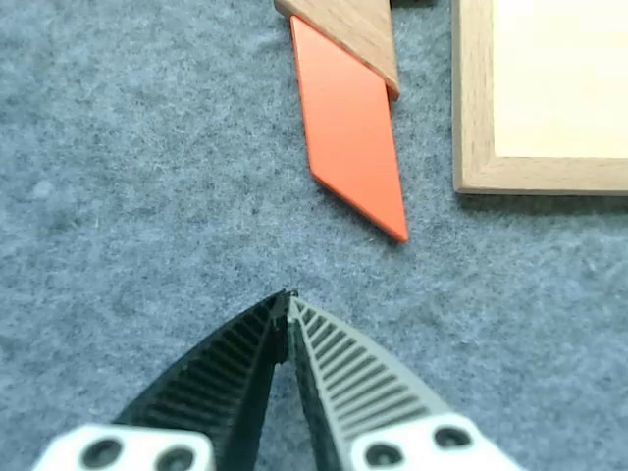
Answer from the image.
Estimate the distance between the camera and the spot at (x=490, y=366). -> about 0.132 metres
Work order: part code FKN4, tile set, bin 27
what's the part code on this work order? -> It's FKN4.
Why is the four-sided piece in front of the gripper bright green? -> It's not green, it's orange.
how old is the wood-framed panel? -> Can't tell its age from a photo.
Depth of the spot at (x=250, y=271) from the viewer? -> about 0.135 metres
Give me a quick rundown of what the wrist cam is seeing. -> The gripper's two ribbed fingers point in from the bottom over a blue-grey felt-like surface. Ahead of them is a flat orange parallelogram touching a wood-toned piece at the top edge. A wood-framed panel with a pale yellow inside is partly visible at the upper right.
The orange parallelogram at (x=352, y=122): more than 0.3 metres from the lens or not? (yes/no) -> no
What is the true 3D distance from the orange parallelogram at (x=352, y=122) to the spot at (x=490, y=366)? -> about 0.083 metres
